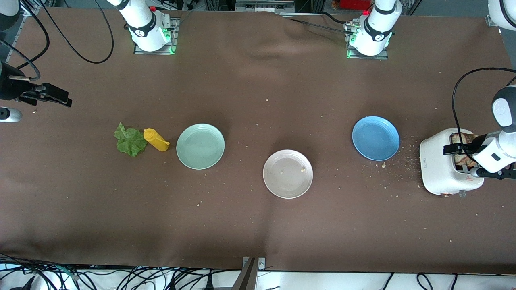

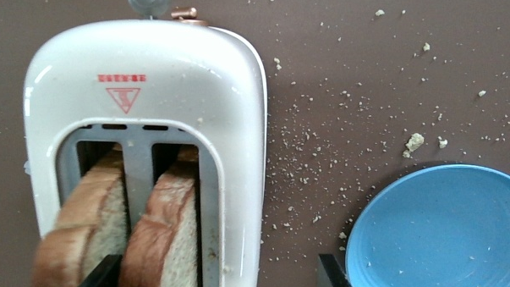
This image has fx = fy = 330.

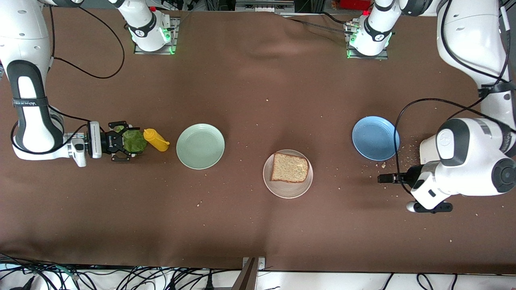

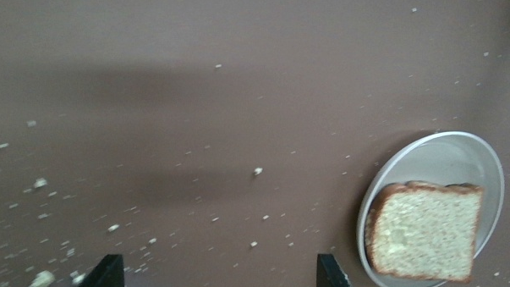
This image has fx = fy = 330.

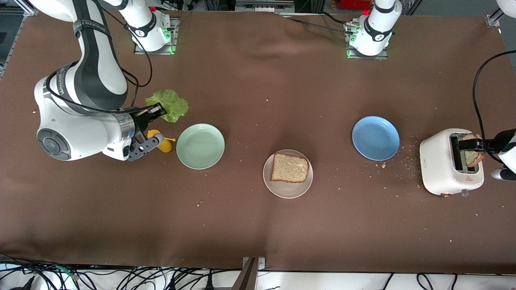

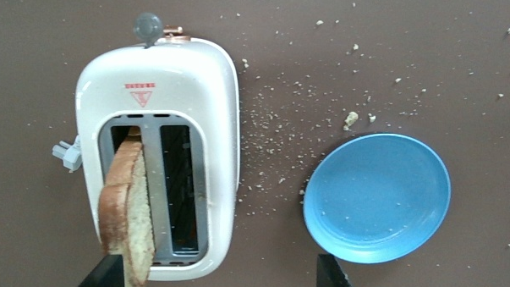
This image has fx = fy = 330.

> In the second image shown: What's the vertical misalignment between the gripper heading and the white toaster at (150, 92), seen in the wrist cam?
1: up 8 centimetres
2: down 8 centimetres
1
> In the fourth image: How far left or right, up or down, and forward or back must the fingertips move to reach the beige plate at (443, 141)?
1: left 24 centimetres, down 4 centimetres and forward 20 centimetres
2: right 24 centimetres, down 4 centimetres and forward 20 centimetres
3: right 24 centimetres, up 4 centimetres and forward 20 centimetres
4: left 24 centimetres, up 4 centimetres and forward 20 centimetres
3
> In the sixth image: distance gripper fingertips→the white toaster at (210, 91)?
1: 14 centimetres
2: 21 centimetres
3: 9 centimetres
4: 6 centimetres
1
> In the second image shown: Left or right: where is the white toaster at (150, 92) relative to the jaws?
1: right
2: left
2
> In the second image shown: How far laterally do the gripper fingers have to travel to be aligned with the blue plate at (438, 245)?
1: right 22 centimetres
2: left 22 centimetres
1
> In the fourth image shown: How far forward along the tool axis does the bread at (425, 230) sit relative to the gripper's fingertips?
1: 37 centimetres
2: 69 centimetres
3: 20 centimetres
3
